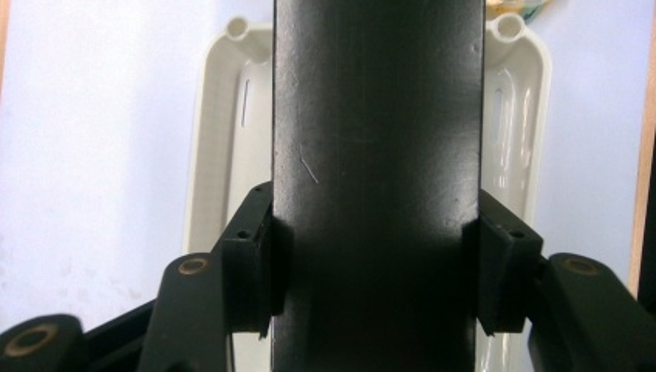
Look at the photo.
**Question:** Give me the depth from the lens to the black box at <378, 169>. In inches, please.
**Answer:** Along the camera's viewing axis, the black box at <378, 169> is 3.2 inches out.

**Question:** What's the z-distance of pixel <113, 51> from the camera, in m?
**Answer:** The distance from the camera to pixel <113, 51> is 0.280 meters.

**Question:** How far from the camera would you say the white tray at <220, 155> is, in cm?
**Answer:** The depth of the white tray at <220, 155> is 24.3 centimeters.

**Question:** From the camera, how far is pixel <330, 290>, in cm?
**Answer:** Along the camera's viewing axis, pixel <330, 290> is 8.1 centimeters out.

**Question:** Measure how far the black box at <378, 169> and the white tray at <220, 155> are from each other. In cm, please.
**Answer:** The distance separating the black box at <378, 169> and the white tray at <220, 155> is roughly 18.7 centimeters.

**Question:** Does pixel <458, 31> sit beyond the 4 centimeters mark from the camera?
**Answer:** yes

